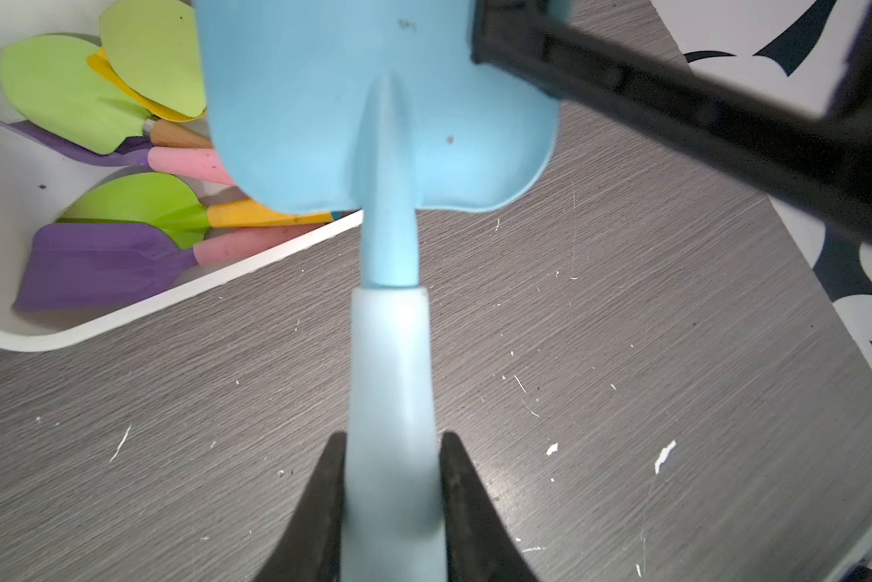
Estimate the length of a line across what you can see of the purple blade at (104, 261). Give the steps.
Actual span: about 5.7 cm
Endpoints: (103, 223), (106, 305)
Span in pixels = sqrt((106 - 103)^2 + (305 - 223)^2) = 82 px
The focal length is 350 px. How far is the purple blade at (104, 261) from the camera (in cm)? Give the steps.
Depth = focal length * actual span / span in pixels = 350 * 5.7 / 82 = 24.3 cm
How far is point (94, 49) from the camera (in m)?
0.252
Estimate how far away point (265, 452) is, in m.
0.260
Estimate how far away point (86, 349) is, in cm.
25.2
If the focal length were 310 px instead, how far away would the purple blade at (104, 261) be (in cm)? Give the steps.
Depth = focal length * actual span / span in pixels = 310 * 5.7 / 82 = 21.5 cm
